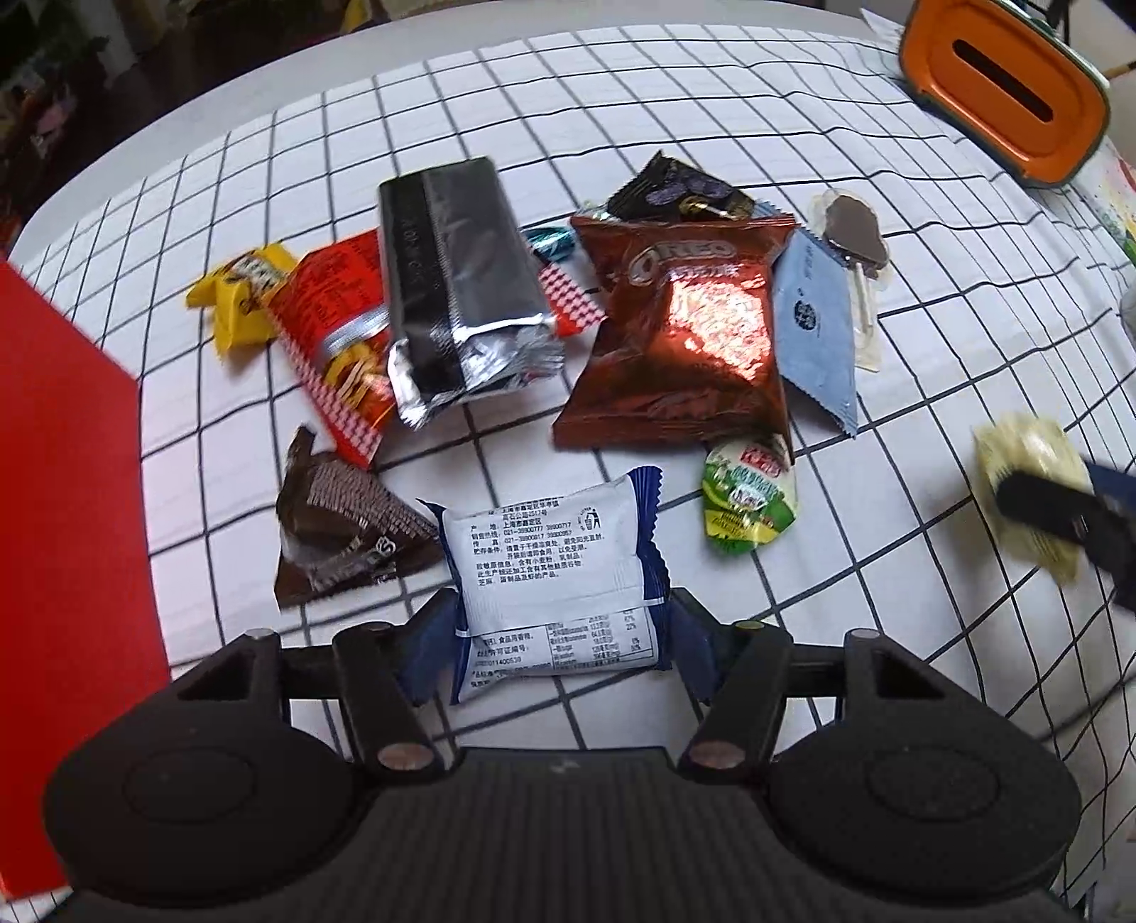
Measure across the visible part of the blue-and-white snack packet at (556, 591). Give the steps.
Real size ≈ 5.0 cm
Edge pixels: (541, 498), (570, 672)
Apparent size = √((570 − 541)² + (672 − 498)²) = 176 px
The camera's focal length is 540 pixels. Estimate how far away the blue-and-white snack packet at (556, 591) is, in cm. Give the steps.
Distance from the camera = focal length × real size / apparent size = 540 × 5.0 / 176 = 15.3 cm
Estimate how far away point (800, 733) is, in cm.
14.6
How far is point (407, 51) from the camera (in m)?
0.295
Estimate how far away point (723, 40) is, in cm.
30.4
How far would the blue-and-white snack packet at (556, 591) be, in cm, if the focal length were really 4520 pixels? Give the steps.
Distance from the camera = focal length × real size / apparent size = 4520 × 5.0 / 176 = 128.4 cm
